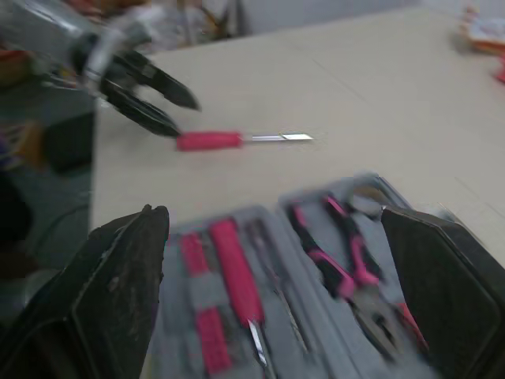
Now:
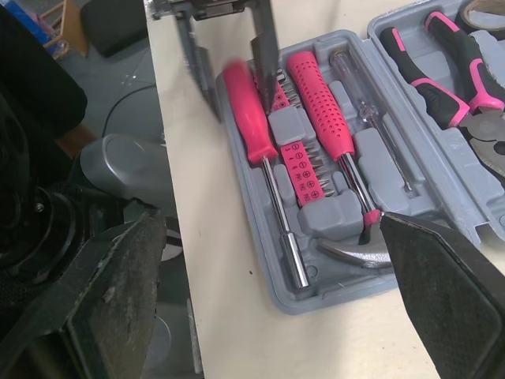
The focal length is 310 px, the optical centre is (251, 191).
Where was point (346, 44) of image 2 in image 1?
[259, 218]
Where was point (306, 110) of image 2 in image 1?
[223, 276]
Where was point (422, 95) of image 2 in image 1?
[318, 267]
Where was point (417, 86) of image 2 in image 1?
[314, 259]
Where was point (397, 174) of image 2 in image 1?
[295, 345]
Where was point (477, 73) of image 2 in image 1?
[358, 251]
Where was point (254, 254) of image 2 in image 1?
out of view
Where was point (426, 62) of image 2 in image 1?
[320, 237]
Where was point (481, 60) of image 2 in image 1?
[361, 239]
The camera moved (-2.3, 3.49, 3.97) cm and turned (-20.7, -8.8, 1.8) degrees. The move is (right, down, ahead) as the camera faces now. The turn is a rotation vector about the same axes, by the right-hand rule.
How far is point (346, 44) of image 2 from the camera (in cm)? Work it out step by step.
In image 1: (259, 218)
Lens distortion: small
With the camera's turn undone = (259, 218) rotated by (20.7, 8.8, -1.8) degrees = (308, 102)
Disparity in y = 102 - 44 = 58 px
Pixels from centre = 102 - 191 = -89 px
Depth = (focal length * move down - pixels from centre * move ahead) / disparity = (310 * 3.49 - (-89) * 3.97) / 58 = (1081.9 - (-353.33)) / 58 = 1435.23 / 58 = 24.7 cm
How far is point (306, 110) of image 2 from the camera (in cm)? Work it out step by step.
In image 1: (223, 276)
Lens distortion: small
With the camera's turn undone = (223, 276) rotated by (20.7, 8.8, -1.8) degrees = (272, 162)
Disparity in y = 162 - 110 = 52 px
Pixels from centre = 162 - 191 = -29 px
Depth = (focal length * move down - pixels from centre * move ahead) / disparity = (310 * 3.49 - (-29) * 3.97) / 52 = (1081.9 - (-115.13)) / 52 = 1197.03 / 52 = 23.0 cm
